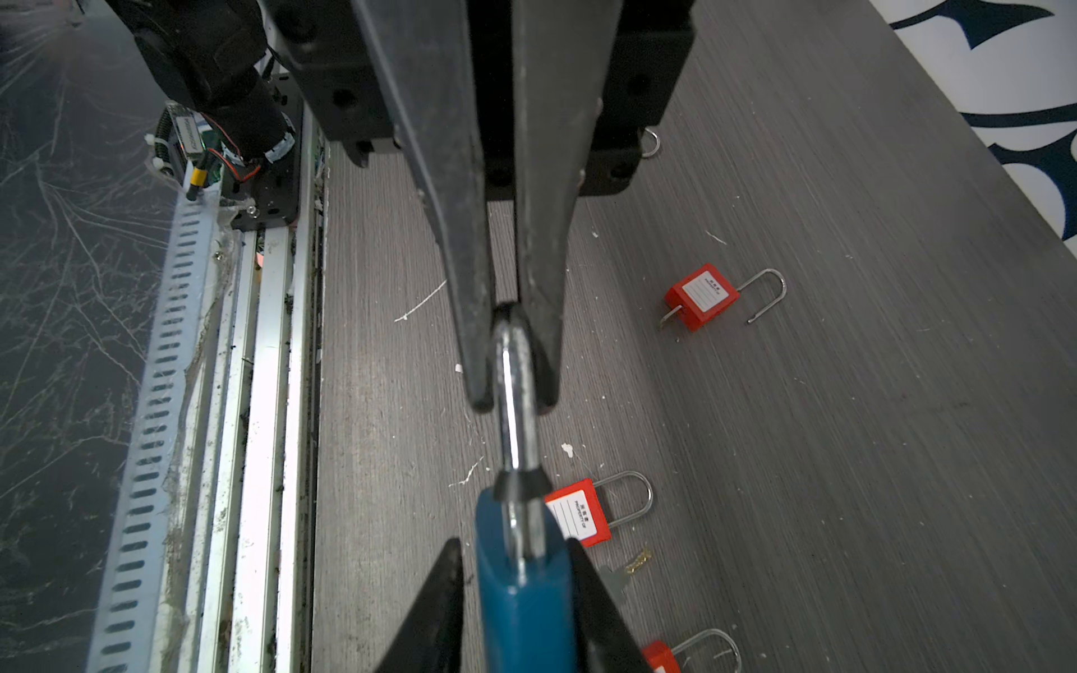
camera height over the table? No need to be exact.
30 centimeters.
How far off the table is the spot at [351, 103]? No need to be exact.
23 centimeters.
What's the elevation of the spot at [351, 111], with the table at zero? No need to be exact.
23 centimeters.
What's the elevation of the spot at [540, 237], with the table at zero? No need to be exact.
24 centimeters.
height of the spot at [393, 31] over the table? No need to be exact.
26 centimeters.
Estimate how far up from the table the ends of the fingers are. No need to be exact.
19 centimeters.
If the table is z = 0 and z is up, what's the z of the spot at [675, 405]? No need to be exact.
0 centimeters.
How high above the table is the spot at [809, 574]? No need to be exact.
0 centimeters.
